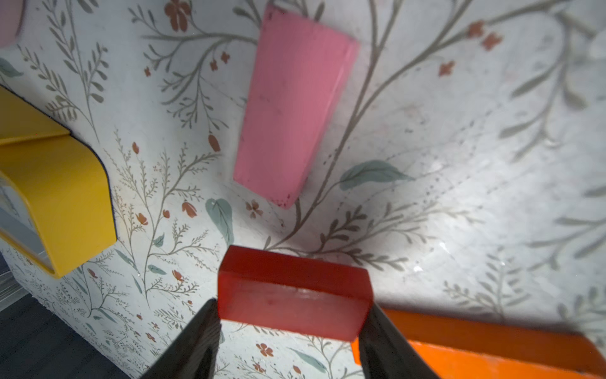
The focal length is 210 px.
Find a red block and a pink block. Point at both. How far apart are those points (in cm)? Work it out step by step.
Red block: at (278, 291), depth ≈ 8.1 cm
Pink block: at (306, 56), depth ≈ 6.4 cm
Gap in the image plane ≈ 7.5 cm
Depth gap = 8.1 - 6.4 = 1.7 cm
Straight-line distance = sqrt(gap in the image plane^2 + depth gap^2) = sqrt(7.5^2 + 1.7^2) = 7.7 cm
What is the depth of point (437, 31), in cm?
6.3
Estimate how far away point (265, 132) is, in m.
0.081
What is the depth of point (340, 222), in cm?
10.4
